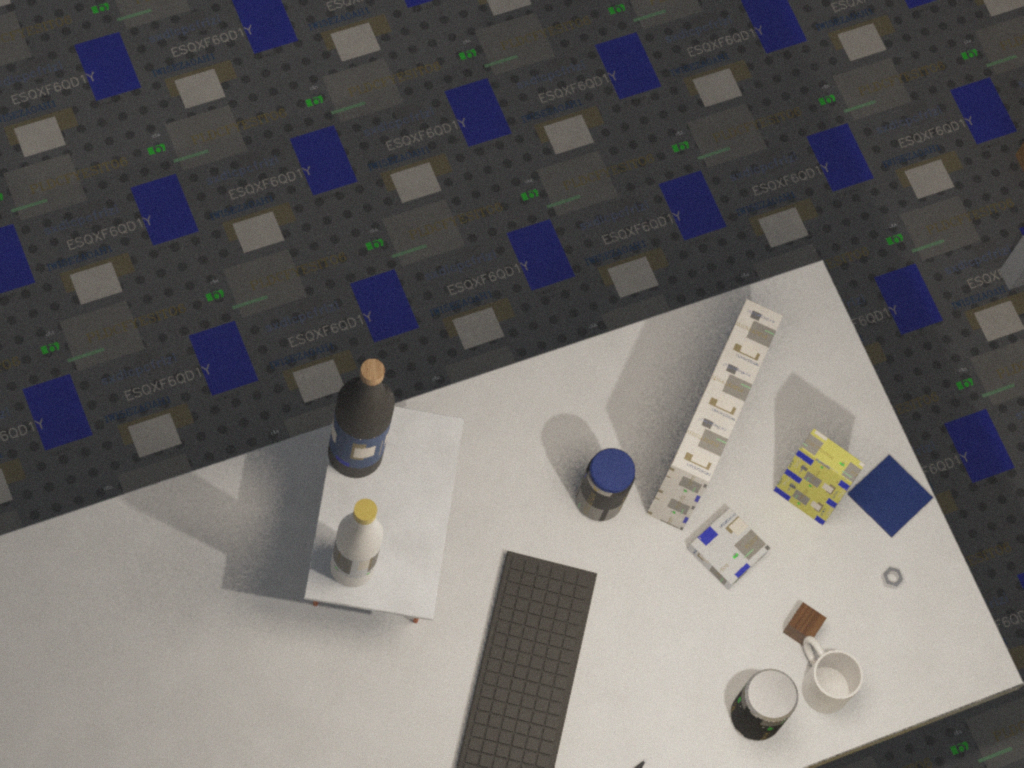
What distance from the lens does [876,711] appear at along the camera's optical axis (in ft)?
13.08

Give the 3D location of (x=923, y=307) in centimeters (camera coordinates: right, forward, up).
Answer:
(75.9, 527.1, 14.1)

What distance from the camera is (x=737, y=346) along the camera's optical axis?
12.929 feet

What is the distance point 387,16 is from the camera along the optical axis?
5.36m

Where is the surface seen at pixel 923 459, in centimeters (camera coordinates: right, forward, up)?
(74.2, 515.7, -13.6)

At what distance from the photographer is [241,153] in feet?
17.11

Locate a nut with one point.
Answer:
(895,574)

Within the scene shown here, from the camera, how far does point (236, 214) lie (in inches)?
203.47

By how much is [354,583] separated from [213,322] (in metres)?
1.35

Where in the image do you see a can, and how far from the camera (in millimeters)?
(764,704), 3853 millimeters

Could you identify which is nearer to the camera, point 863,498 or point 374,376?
point 374,376

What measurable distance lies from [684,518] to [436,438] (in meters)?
0.37

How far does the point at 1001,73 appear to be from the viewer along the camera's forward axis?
547.8 cm

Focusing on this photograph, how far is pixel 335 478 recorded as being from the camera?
12.779 feet

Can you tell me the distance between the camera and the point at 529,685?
154.31 inches

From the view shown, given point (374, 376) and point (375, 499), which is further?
point (375, 499)

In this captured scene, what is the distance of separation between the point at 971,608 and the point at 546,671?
62.3 centimetres

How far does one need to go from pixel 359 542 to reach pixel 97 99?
1779 mm

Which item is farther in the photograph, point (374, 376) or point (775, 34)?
point (775, 34)
